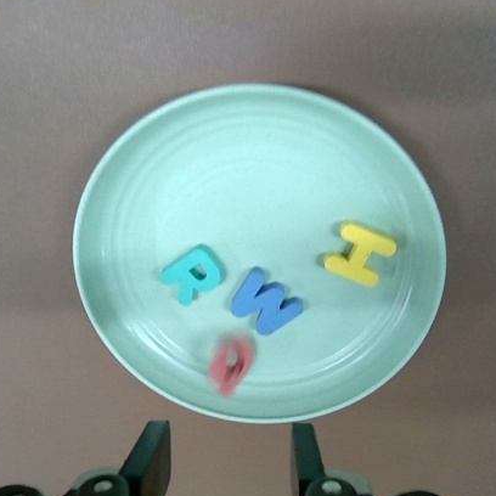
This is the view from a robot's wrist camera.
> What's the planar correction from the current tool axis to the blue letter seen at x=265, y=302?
Right by 1.4 cm, then up by 4.2 cm
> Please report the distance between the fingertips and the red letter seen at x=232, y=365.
13.8 cm
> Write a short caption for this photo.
Colourful toy letters on a plate
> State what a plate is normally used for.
Serving or holding food
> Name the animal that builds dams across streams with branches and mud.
The beaver
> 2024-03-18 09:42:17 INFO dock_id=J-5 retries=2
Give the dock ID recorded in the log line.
The dock ID recorded is J-5.
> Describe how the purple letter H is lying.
The H is yellow, not purple; it lies tilted.
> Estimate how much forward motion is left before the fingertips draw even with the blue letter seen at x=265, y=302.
12.0 cm
